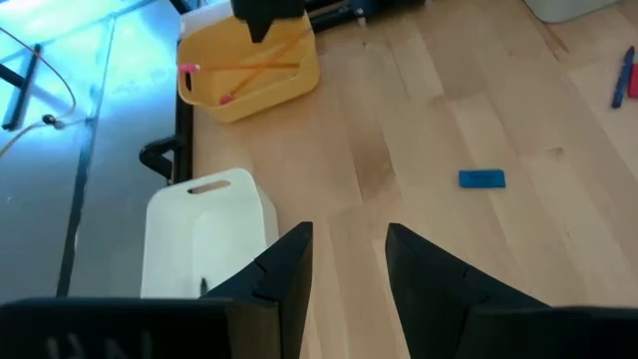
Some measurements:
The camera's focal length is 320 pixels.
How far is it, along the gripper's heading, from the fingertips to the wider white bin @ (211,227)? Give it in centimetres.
29.6 centimetres
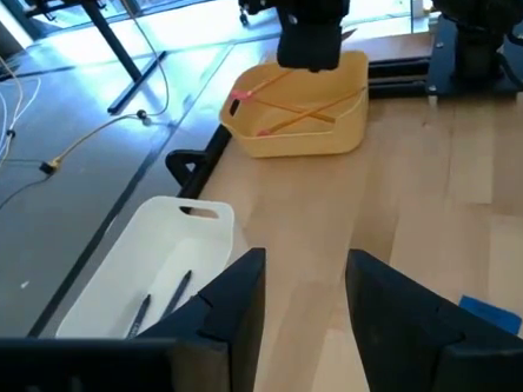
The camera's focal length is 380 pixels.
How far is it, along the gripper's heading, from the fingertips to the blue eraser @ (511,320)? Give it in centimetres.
17.9 centimetres
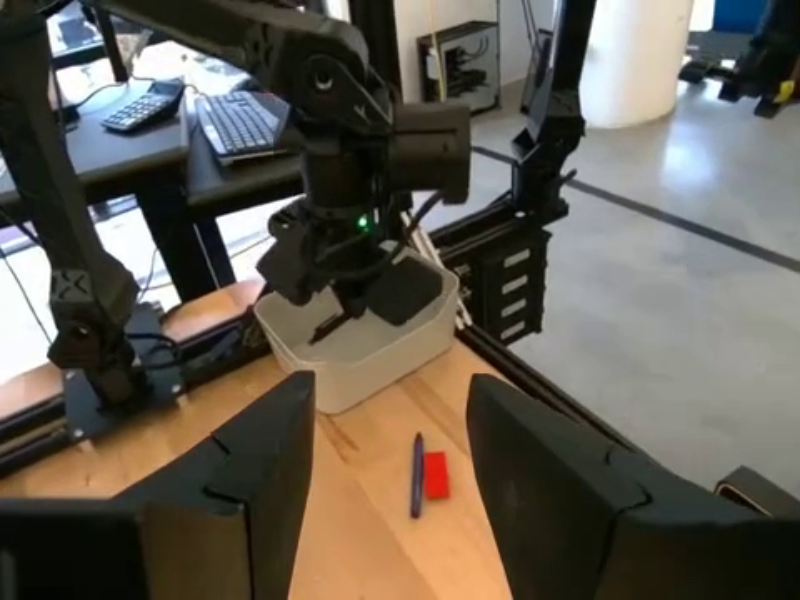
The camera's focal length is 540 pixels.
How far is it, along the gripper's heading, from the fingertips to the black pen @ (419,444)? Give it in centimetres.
33.2 centimetres
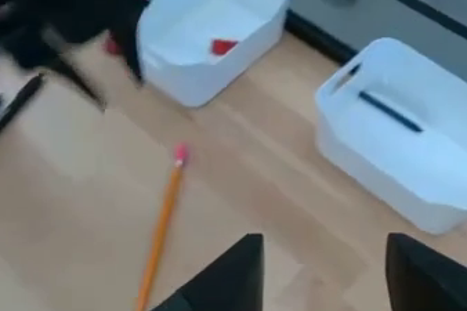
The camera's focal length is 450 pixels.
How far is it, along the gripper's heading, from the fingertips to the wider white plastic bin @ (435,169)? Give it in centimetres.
38.8 centimetres
